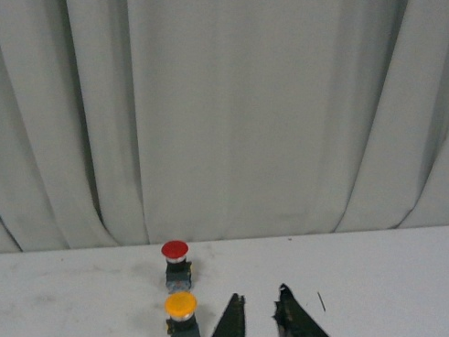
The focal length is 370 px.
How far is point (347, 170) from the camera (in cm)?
57.4
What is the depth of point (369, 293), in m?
0.53
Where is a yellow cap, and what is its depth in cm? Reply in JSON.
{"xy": [180, 304], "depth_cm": 42.2}
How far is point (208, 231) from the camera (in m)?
0.64
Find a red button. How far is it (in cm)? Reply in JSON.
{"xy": [174, 249], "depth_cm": 51.5}
